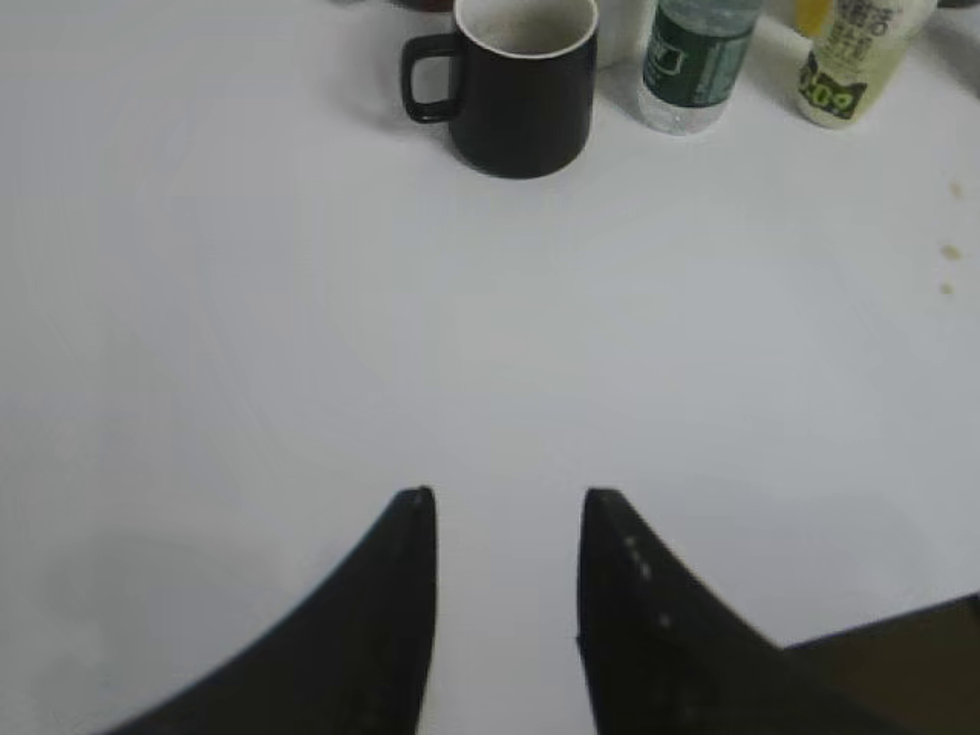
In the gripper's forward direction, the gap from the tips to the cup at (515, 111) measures 0.335 m.
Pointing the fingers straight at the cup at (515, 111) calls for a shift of 0.009 m right and 0.045 m up.
